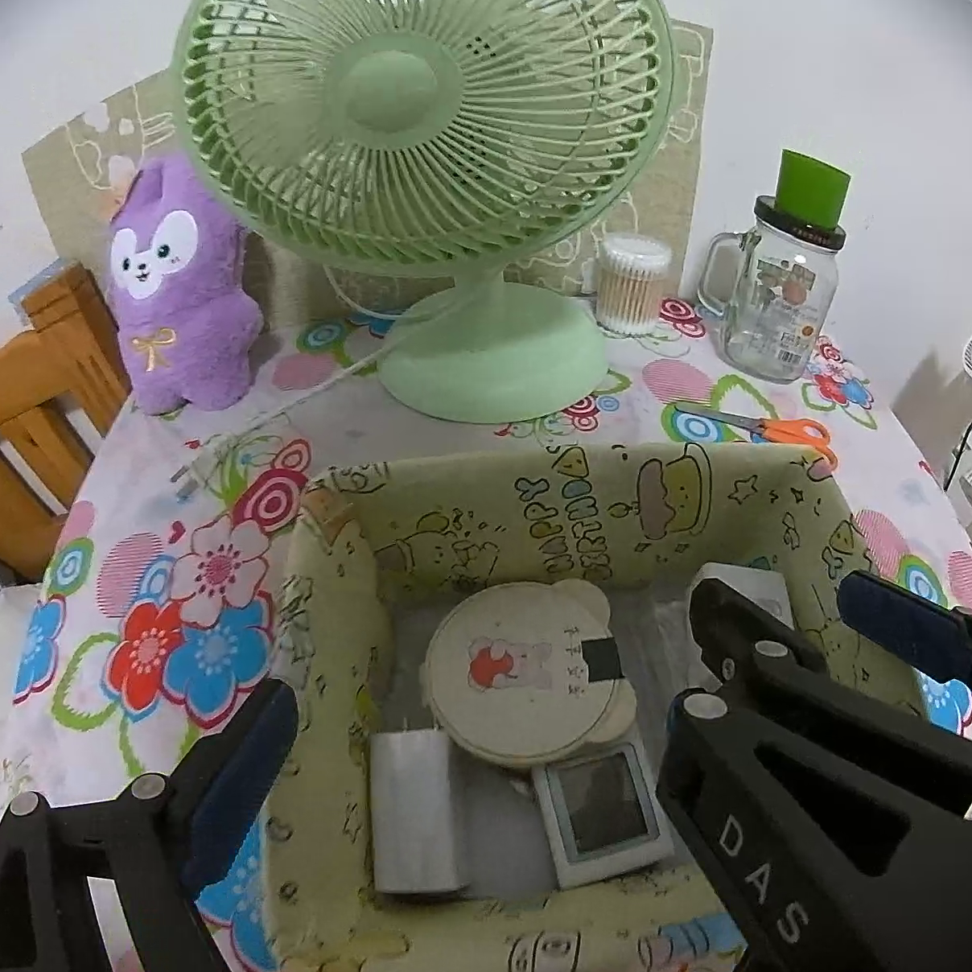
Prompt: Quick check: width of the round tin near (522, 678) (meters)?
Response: 0.075 meters

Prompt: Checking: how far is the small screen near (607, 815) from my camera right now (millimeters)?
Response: 156 millimeters

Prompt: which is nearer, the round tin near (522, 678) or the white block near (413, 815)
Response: the white block

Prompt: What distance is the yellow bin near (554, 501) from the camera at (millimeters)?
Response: 173 millimeters

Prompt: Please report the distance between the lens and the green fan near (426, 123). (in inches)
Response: 5.1 inches

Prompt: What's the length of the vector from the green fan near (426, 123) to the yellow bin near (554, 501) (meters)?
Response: 0.152 meters

